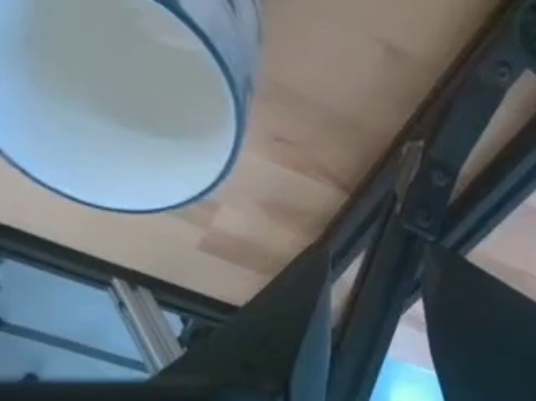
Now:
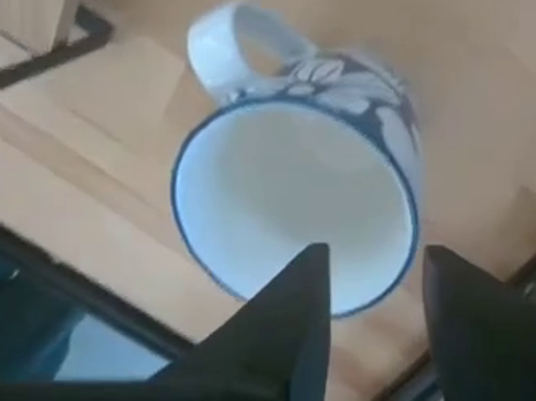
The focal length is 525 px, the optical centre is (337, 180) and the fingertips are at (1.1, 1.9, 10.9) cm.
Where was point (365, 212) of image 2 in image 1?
[185, 90]
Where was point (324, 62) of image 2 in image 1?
out of view
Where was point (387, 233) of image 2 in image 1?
[213, 110]
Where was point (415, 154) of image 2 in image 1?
[232, 13]
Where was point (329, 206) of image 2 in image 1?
[142, 86]
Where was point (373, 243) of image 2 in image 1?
[200, 123]
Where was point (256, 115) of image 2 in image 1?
out of view
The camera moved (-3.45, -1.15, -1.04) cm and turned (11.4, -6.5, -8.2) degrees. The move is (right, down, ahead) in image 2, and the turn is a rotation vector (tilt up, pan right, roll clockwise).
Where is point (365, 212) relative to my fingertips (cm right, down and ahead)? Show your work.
In image 1: (185, 90)
Lens distortion: small
With the camera's turn undone = (185, 90) rotated by (-11.4, 6.5, 8.2) degrees = (256, 180)
Shift in x = 256 - 365 = -109 px
Pixels from centre = 256 - 337 = -81 px
Depth = (focal length * move right - pixels from centre * move ahead) / shift = (525 * (-3.45) - (-81) * (-1.04)) / (-109) = (-1811.25 - 84.24) / (-109) = -1895.49 / (-109) = 17.4 cm
Right of the camera = (x - centre x) * depth / focal length = (365 - 337) * 17.4 / 525 = 0.9 cm
Down from the camera = (y - centre y) * depth / focal length = (212 - 180) * 17.4 / 525 = 1.1 cm
Offset = (right, down, depth) - fingertips = (0.9, 1.1, 17.4) - (1.1, 1.9, 10.9) = (-0.2, -0.8, 6.5) cm
Between the fingers? no
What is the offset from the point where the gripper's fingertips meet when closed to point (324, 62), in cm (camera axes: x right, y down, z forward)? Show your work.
In image 1: out of view, so can't triangulate
Estimated depth ~ 19.1 cm
Right of the camera = (x - centre x) * depth / focal length = (324 - 337) * 19.1 / 525 = -0.5 cm
Down from the camera = (y - centre y) * depth / focal length = (62 - 180) * 19.1 / 525 = -4.3 cm
Offset = (right, down, depth) - fingertips = (-0.5, -4.3, 19.1) - (1.1, 1.9, 10.9) = (-1.6, -6.2, 8.2) cm
Between the fingers? no
